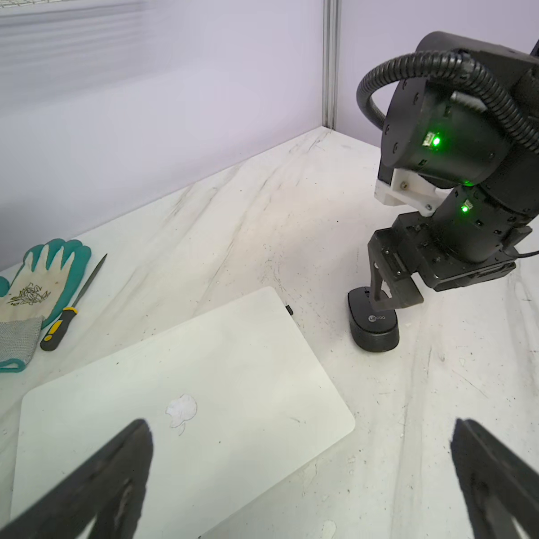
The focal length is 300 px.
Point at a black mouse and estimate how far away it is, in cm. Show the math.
Pixel: (373, 324)
Endpoints: (349, 322), (396, 316)
Apparent size = √((396 − 349)² + (322 − 316)²) = 47 px
Real size ≈ 5.8 cm
Depth = focal length × real size / apparent size = 300 × 5.8 / 47 = 37.0 cm
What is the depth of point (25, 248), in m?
0.519
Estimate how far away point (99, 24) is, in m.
0.466
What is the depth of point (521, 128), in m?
0.159
